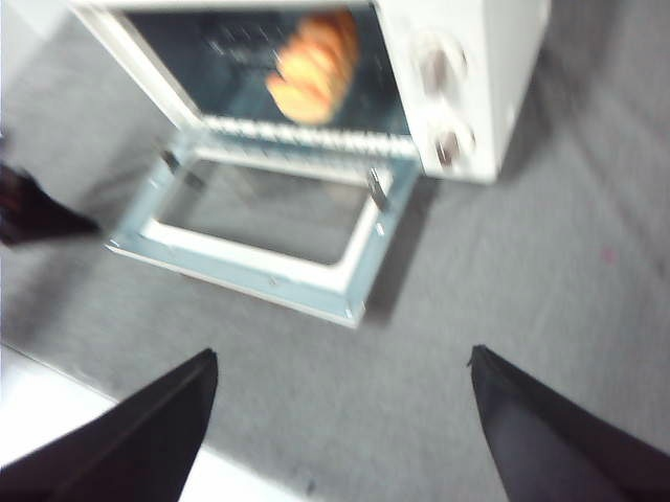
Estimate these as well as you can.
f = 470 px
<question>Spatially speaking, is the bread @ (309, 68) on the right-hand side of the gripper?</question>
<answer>No</answer>
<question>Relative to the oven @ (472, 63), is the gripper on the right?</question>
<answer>No</answer>
